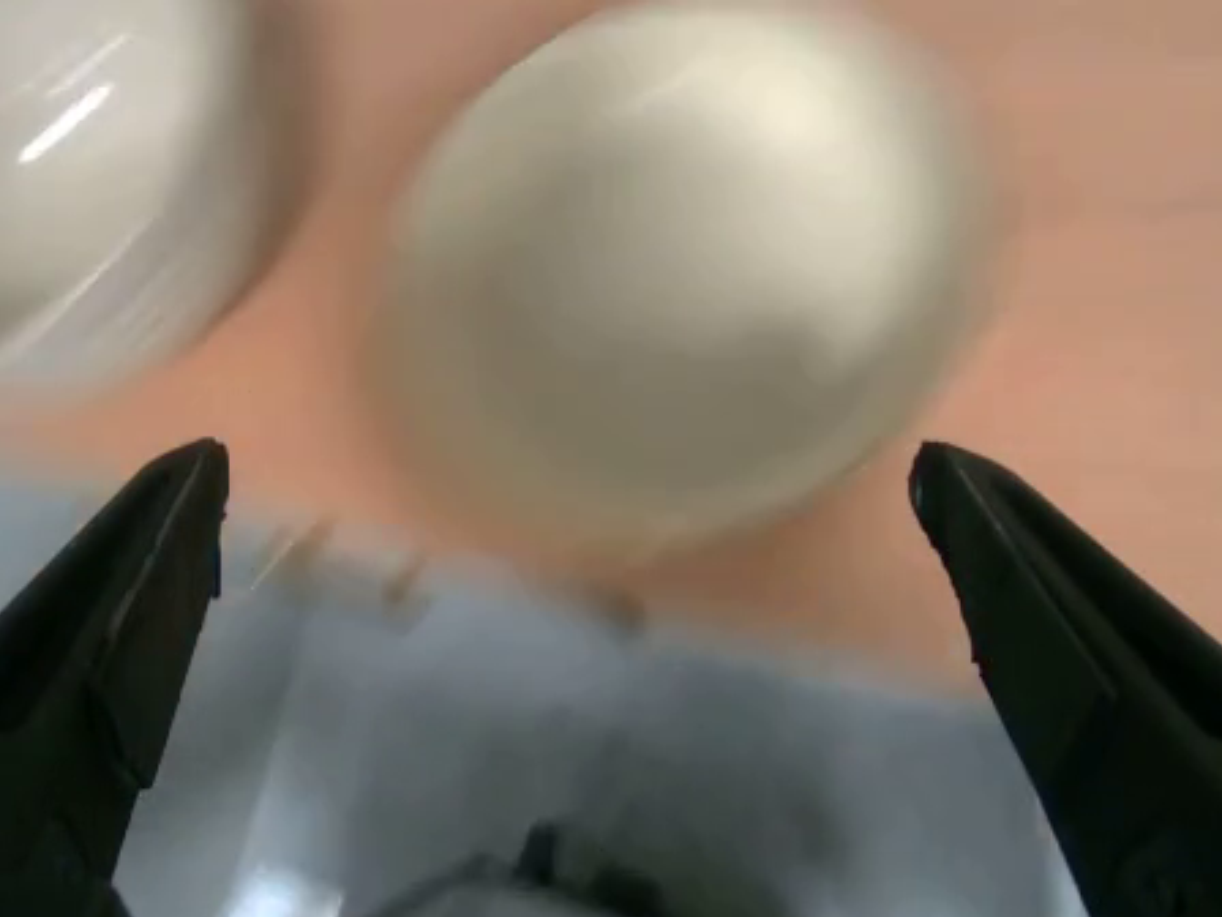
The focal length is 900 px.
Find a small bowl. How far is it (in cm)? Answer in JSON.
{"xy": [691, 246], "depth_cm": 24.0}
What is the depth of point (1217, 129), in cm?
21.3
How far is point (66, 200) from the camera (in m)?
0.298
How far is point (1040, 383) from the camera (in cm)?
20.3
